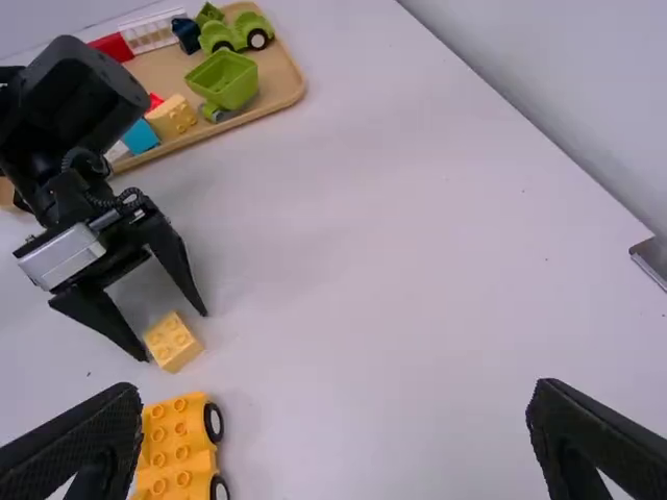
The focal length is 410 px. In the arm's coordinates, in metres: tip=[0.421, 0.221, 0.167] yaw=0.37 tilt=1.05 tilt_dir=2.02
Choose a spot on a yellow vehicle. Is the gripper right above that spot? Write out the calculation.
Yellow vehicle: at (183, 427)
Going straight down, the gripper lands at: (382, 485)
Offset right in the picture ≈ -0.132 m
Offset up in the picture ≈ 0.034 m
Picture right, in the arm's axes = (cos(yaw), sin(yaw)) = (cos(0.37), sin(0.37)) = (0.932, 0.362)
Picture up, in the arm's axes = (-sin(yaw), cos(yaw)) = (-0.362, 0.932)
Move = offset right * picture right + offset up * picture up = -0.132 * (0.932, 0.362) + 0.034 * (-0.362, 0.932) = (-0.135, -0.016) m
Target = tip + move = (0.421, 0.221) + (-0.135, -0.016) = (0.286, 0.205) m
Distance to move = sqrt((-0.135)^2 + (-0.016)^2) = 0.136 m
Lined up (within 0.02 m)? 0.136 >= 0.02, so no
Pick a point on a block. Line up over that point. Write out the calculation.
Block: at (172, 344)
Going straight down, the gripper lands at: (382, 485)
Offset right in the picture ≈ -0.156 m
Offset up in the picture ≈ 0.096 m
Picture right, in the arm's axes = (cos(yaw), sin(yaw)) = (cos(0.37), sin(0.37)) = (0.932, 0.362)
Picture up, in the arm's axes = (-sin(yaw), cos(yaw)) = (-0.362, 0.932)
Move = offset right * picture right + offset up * picture up = -0.156 * (0.932, 0.362) + 0.096 * (-0.362, 0.932) = (-0.180, 0.033) m
Target = tip + move = (0.421, 0.221) + (-0.180, 0.033) = (0.241, 0.254) m
Distance to move = sqrt((-0.180)^2 + 0.033^2) = 0.183 m
Lined up before the move (within 0.02 m)? 0.183 >= 0.02, so no
